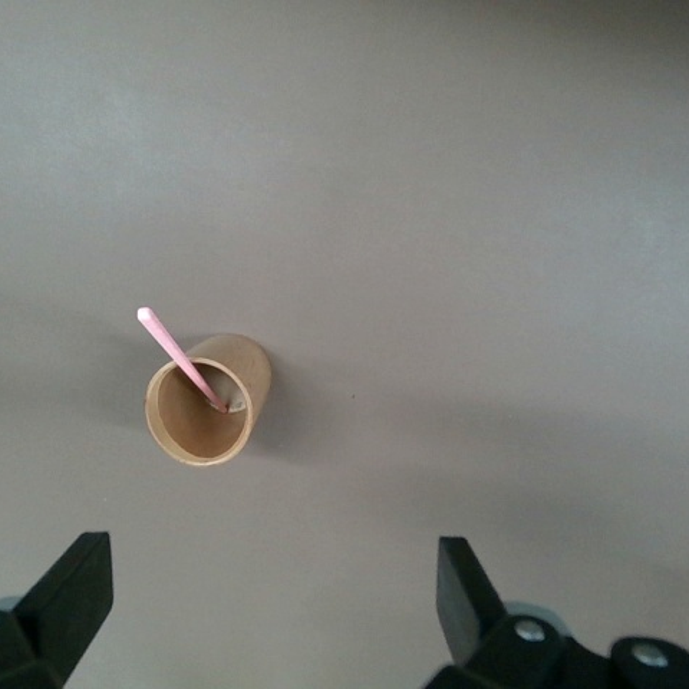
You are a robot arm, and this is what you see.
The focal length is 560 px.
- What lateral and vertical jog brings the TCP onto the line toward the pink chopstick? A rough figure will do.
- 0.08 metres to the left, then 0.06 metres up
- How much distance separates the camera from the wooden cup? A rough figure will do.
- 0.45 metres
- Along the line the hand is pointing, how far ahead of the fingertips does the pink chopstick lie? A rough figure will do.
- 0.16 metres
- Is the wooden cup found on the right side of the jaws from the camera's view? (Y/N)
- N
